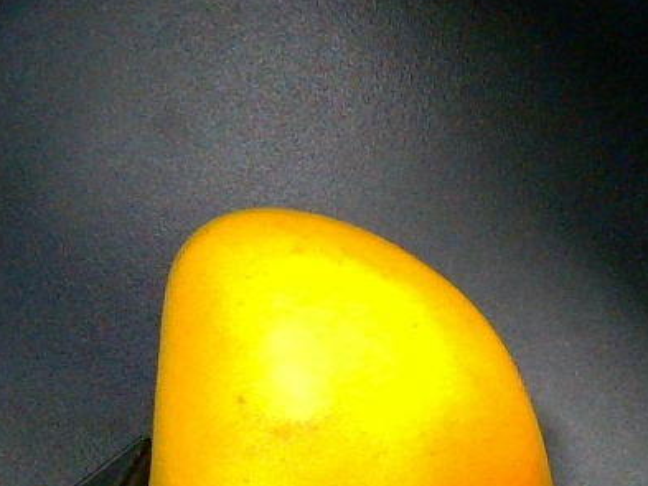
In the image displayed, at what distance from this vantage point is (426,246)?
0.424 feet

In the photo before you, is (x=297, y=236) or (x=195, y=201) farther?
(x=195, y=201)

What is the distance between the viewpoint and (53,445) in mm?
126

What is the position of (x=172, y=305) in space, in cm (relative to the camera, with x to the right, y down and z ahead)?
(-2.2, 0.9, 9.6)

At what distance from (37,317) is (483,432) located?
0.09 m

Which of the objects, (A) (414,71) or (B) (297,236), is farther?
(A) (414,71)

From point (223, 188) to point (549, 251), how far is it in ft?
0.22

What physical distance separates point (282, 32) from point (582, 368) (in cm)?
9.0

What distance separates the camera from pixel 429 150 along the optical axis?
0.13m

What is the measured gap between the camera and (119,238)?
0.13 meters

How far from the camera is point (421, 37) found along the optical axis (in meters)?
0.14

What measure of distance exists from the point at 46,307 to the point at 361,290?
0.08 metres

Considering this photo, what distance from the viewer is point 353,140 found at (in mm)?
134

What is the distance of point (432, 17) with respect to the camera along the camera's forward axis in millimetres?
139

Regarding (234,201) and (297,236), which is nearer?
(297,236)

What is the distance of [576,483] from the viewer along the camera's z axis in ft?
0.39

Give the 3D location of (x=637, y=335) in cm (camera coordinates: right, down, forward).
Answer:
(6.2, 1.8, 12.6)

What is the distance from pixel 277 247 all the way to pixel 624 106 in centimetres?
9.1

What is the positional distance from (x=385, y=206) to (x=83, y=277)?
0.199 feet

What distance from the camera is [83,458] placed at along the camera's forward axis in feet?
0.41

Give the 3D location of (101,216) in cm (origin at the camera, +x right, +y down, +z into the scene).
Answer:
(-4.3, -0.5, 13.3)
